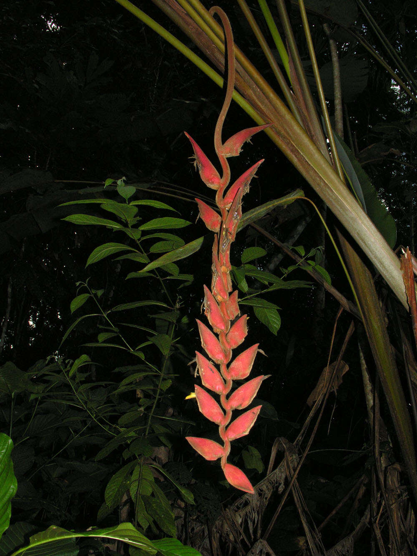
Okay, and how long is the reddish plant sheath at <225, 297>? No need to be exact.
It comes to about 80 centimeters.
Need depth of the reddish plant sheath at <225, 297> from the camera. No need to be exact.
Roughly 91 centimeters.
